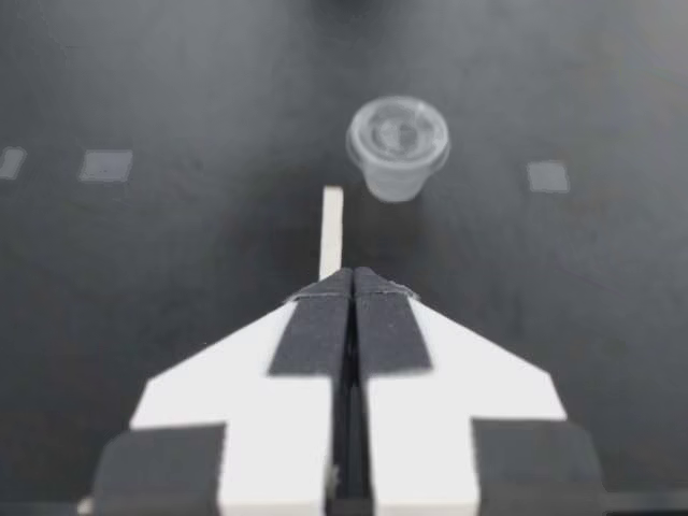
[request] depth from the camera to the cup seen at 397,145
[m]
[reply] approx. 0.302 m
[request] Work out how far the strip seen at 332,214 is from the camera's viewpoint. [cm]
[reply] approx. 32.1 cm
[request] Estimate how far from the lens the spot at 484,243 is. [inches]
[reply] approx. 12.4 in
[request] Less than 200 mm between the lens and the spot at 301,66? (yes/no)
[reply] no
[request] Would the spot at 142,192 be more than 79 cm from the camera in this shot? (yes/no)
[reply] no
